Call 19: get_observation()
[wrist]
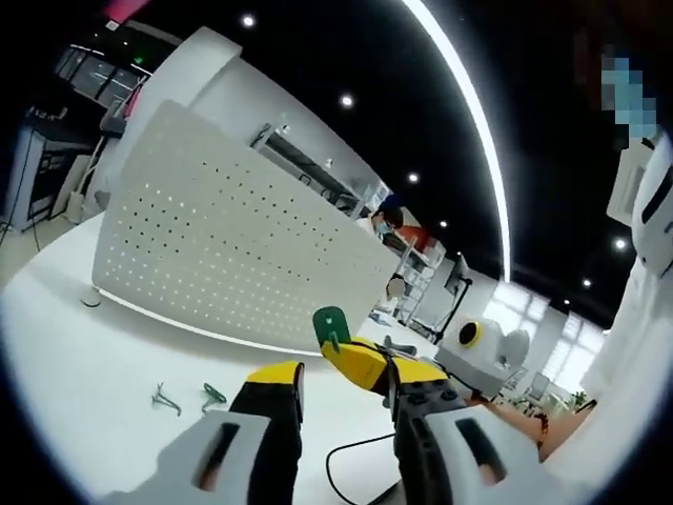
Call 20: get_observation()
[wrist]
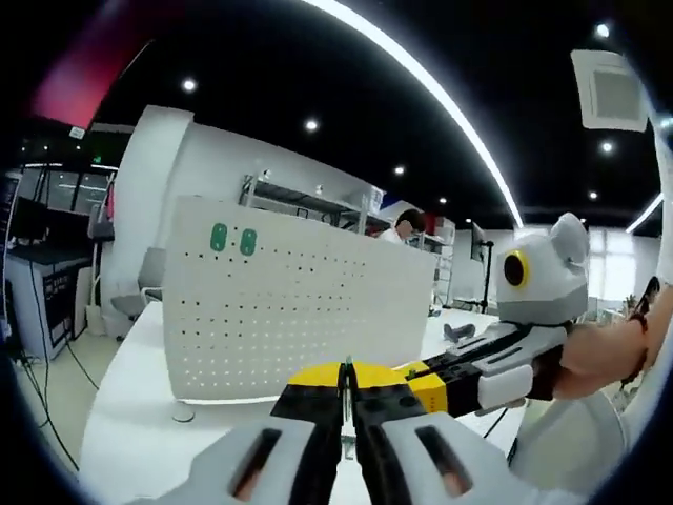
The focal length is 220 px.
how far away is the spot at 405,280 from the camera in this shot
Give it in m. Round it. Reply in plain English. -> The camera's distance to the spot at 405,280 comes out to 0.6 meters.
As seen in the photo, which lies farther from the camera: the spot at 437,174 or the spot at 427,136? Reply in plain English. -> Out of the spot at 437,174 and the spot at 427,136, the one further from the camera is the spot at 437,174.
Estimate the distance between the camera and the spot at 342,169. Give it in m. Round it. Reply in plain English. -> From the lens, the spot at 342,169 is about 3.5 meters away.
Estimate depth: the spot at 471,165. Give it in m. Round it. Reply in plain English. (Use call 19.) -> In camera coordinates, the spot at 471,165 has a depth of 2.6 meters.
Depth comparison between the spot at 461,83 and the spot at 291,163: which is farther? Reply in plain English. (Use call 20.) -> Of the spot at 461,83 and the spot at 291,163, the one sitting further away is the spot at 291,163.
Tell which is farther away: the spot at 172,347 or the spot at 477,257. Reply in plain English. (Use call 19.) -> Between the spot at 172,347 and the spot at 477,257, the greater distance from the camera belongs to the spot at 477,257.
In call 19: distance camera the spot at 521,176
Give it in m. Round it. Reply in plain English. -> By my estimate, the spot at 521,176 is 2.0 meters from the camera.
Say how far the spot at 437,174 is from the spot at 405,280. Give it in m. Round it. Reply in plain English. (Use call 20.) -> The segment joining the spot at 437,174 and the spot at 405,280 has a length of 3.8 meters.
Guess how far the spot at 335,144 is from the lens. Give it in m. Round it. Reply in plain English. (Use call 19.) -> The camera is separated from the spot at 335,144 by 3.1 meters.
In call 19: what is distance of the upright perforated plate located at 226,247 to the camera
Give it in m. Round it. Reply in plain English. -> Along the camera's viewing axis, the upright perforated plate located at 226,247 is 0.4 meters out.
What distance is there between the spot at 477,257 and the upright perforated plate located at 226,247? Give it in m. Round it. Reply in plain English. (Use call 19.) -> The actual distance between the spot at 477,257 and the upright perforated plate located at 226,247 is close to 6.3 meters.
